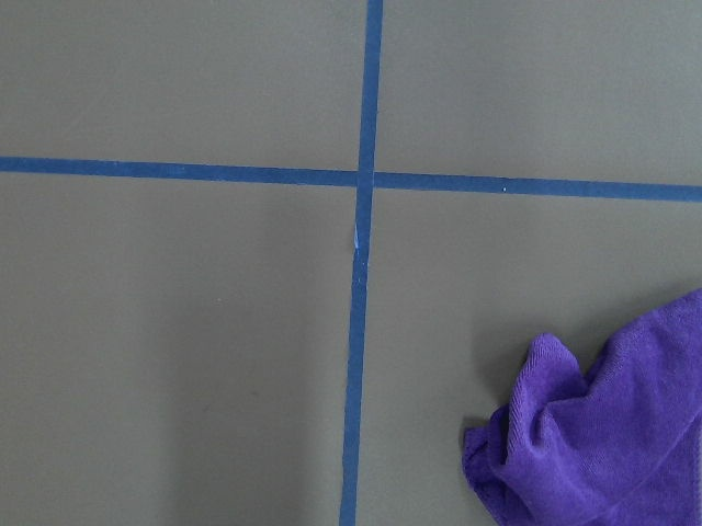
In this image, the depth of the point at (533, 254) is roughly 317 mm.
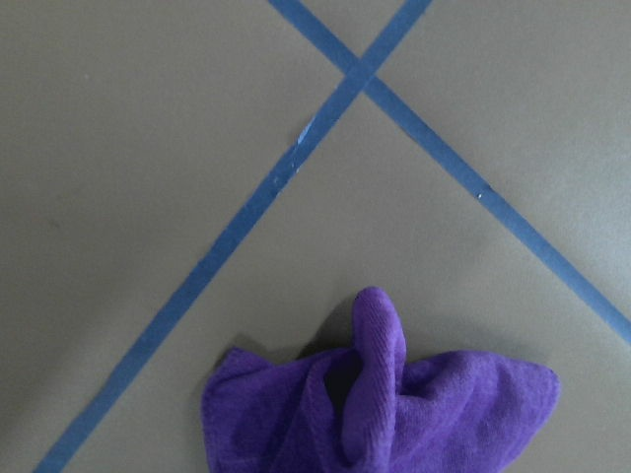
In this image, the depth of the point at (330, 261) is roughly 226 mm.
